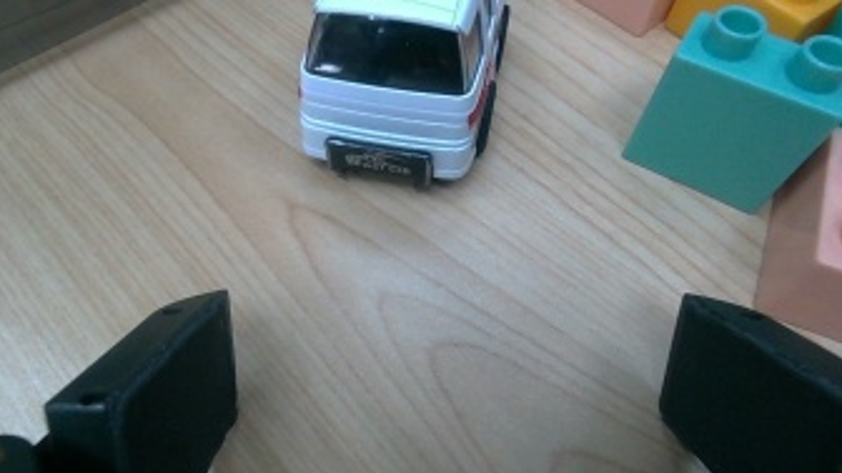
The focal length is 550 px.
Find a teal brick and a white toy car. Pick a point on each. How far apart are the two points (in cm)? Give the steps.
Teal brick: at (753, 98), depth: about 10.2 cm
White toy car: at (404, 56), depth: about 10.3 cm
Difference in the image plane: about 6.7 cm
Depth difference = 10.3 - 10.2 = 0.1 cm
Straight-line distance = sqrt(difference in the image plane^2 + depth difference^2) = sqrt(6.7^2 + 0.1^2) = 6.7 cm
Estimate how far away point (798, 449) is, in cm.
6.2
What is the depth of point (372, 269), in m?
0.12
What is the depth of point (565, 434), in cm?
9.9
